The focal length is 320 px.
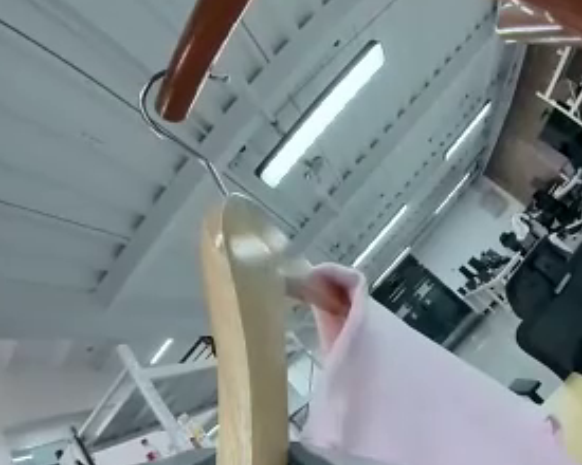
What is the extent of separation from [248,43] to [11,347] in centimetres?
612.9

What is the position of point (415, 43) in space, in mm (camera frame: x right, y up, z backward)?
(1217, 1855, -2885)

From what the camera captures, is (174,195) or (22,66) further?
(174,195)

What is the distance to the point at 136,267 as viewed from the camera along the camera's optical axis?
1939 mm

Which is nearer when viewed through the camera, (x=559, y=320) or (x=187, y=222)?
(x=559, y=320)

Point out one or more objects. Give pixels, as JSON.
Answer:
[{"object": "peg", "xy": [206, 30]}, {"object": "hook", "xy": [183, 138]}]

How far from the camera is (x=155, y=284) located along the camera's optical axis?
2488 mm

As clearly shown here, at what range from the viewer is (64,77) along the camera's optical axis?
1.178 meters

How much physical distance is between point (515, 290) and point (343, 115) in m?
2.210

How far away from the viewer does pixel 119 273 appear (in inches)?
77.45

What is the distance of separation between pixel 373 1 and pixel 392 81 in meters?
1.205

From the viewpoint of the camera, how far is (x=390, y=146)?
3.594 m

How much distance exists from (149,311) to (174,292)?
394 mm

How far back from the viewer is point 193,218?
2.363 m

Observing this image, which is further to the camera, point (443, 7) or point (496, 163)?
point (496, 163)

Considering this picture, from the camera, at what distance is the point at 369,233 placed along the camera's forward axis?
4863mm

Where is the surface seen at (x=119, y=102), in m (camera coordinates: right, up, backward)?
(-0.838, 0.676, -1.448)

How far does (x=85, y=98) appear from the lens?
1304mm
